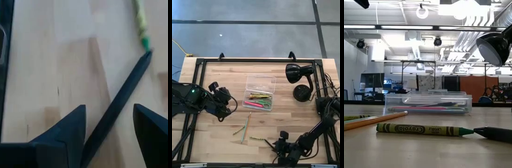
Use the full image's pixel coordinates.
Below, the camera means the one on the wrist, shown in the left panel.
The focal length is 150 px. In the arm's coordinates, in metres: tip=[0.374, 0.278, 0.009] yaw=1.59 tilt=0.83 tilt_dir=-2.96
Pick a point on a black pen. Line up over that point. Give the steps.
Black pen: pixel (122, 100)
Where the gripper would land: (110, 115)
Offset right in the picture: about 0.011 m
Offset up in the picture: about 0.013 m
Picture right, in the arm's axes = (cos(yaw), sin(yaw)) = (cos(1.59), sin(1.59)) = (-0.019, 1.000)
Picture up, in the arm's axes = (-sin(yaw), cos(yaw)) = (-1.000, -0.019)
Move = offset right * picture right + offset up * picture up = 0.011 * (-0.019, 1.000) + 0.013 * (-1.000, -0.019) = (-0.013, 0.011) m
Target = tip + move = (0.374, 0.278) + (-0.013, 0.011) = (0.361, 0.289) m
Length of the move = sqrt((-0.013)^2 + 0.011^2) = 0.017 m
Lined up before the move (within 0.02 m)? 0.017 < 0.02, so yes
